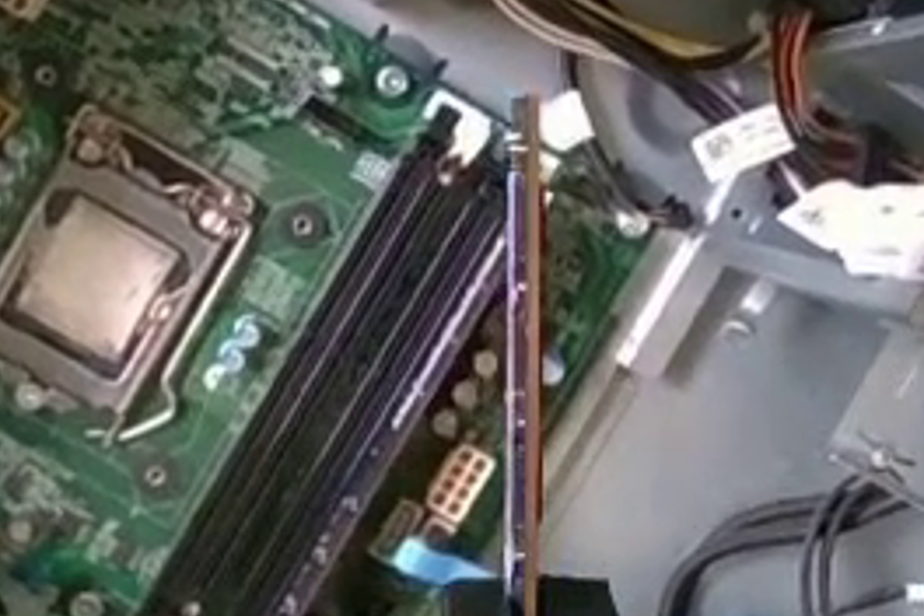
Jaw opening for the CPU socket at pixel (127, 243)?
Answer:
5 cm
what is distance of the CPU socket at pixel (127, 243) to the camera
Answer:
35 cm
